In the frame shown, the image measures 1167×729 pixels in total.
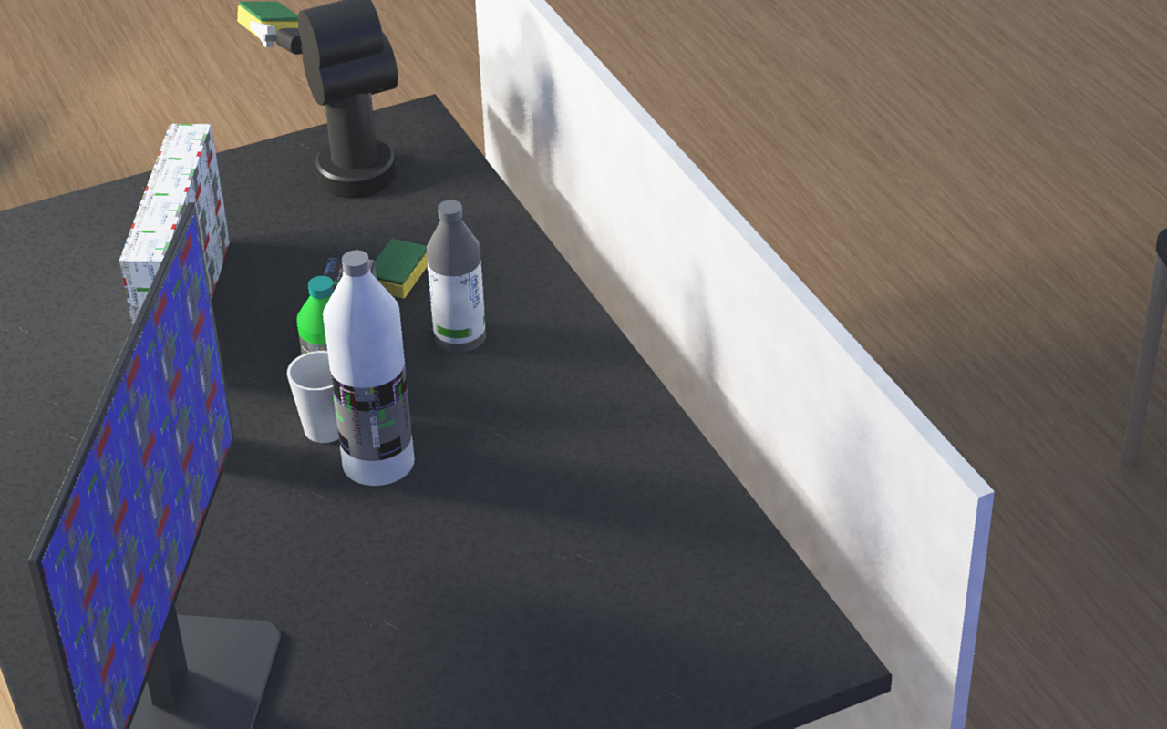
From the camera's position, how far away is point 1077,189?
4234mm

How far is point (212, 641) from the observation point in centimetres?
246.9

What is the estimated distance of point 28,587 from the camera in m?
2.56

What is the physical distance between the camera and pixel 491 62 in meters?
3.32

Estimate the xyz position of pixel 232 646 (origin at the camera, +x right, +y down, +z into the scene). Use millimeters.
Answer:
(-391, 315, 2463)

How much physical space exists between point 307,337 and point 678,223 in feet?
1.62

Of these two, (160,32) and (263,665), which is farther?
(160,32)

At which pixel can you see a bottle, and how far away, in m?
(368, 376), 2.568 m

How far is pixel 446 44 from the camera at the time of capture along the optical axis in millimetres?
4705

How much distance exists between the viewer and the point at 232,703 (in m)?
2.40

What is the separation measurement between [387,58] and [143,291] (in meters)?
0.60

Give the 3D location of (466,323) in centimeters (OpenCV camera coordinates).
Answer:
(-15.1, -5.2, 284.2)

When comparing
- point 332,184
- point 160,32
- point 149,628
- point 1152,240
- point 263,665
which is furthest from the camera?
point 160,32

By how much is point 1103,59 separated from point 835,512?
225.7cm

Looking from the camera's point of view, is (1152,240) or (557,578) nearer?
(557,578)

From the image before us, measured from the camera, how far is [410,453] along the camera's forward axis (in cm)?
268.5

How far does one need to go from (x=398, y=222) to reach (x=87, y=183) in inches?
56.69

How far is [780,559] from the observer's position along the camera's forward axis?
2.56m
